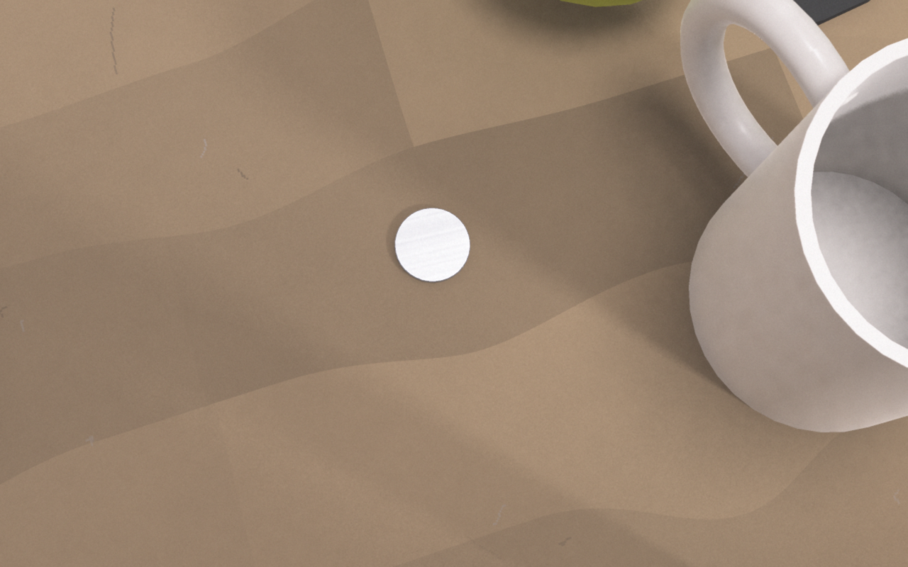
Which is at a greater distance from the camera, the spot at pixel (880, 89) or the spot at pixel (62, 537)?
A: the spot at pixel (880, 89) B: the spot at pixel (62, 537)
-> B: the spot at pixel (62, 537)
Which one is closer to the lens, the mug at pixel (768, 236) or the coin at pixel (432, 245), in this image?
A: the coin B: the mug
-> B: the mug
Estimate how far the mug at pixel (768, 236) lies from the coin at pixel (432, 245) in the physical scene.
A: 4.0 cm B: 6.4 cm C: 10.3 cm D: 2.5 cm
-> C: 10.3 cm
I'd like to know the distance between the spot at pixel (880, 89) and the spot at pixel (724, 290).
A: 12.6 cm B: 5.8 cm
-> B: 5.8 cm
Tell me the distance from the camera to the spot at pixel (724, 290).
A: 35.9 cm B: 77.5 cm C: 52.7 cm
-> A: 35.9 cm
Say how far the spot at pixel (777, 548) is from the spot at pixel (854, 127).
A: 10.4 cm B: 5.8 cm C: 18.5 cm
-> A: 10.4 cm
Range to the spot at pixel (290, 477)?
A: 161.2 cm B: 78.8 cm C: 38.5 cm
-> C: 38.5 cm
